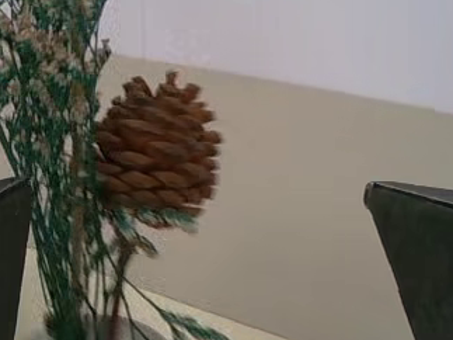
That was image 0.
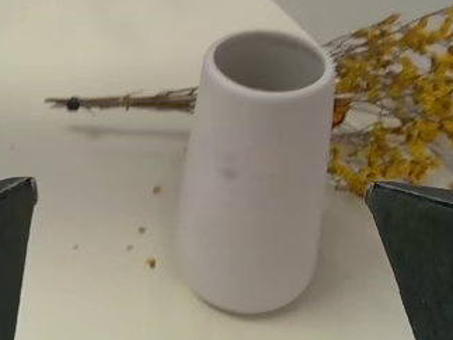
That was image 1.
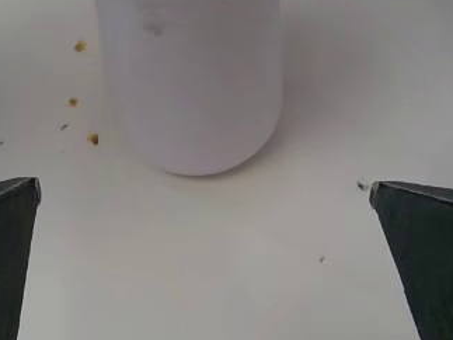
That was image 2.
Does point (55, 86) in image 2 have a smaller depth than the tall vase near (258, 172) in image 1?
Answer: No
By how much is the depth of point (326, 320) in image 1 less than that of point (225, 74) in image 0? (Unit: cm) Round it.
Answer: 42
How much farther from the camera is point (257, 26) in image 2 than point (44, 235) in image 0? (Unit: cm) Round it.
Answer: 5
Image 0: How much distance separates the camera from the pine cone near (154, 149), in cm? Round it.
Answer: 16
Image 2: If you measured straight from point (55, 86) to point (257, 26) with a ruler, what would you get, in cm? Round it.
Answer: 14
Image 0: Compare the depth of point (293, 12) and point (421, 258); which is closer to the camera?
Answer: point (421, 258)
